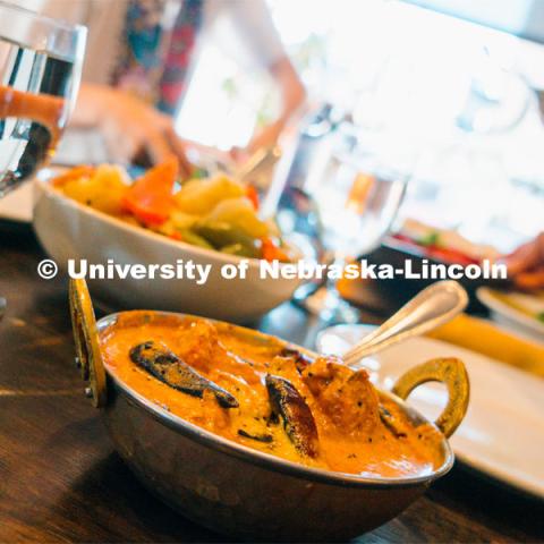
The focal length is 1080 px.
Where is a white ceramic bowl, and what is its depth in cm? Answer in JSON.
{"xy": [147, 248], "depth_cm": 62.4}
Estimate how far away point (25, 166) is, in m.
0.585
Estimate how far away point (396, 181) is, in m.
0.817
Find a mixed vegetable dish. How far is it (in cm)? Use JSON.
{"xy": [180, 207], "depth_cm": 68.9}
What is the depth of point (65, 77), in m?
0.579
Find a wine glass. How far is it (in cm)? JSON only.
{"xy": [356, 207], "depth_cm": 82.1}
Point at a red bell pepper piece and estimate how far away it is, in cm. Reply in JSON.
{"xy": [153, 194], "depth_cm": 66.9}
